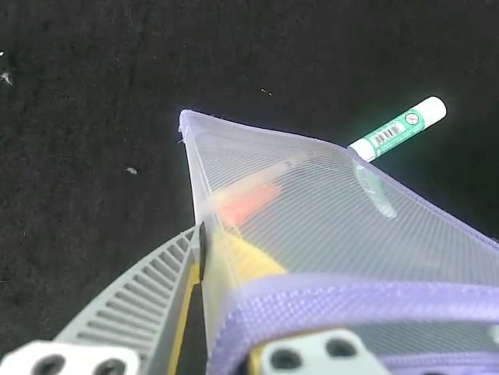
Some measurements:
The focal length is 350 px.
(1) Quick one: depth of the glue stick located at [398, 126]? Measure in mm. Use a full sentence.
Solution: The camera sees the glue stick located at [398, 126] at a depth of 292 mm.
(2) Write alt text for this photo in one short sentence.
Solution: A gripper is at a purple-edged mesh pouch on a dark surface, with a green and white tube lying nearby.
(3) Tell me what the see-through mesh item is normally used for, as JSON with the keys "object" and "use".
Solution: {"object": "mesh pouch", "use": "holding and storing small items"}
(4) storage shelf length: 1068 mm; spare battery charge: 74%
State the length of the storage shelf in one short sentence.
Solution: The storage shelf is 1068 mm long.
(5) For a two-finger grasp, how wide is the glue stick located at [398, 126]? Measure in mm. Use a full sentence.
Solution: A grasp on the glue stick located at [398, 126] requires a jaw opening of about 20 mm.
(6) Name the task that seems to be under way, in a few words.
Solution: Handling a mesh pouch
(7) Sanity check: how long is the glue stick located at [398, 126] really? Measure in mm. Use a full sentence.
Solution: The overall length of the glue stick located at [398, 126] works out to 84 mm.
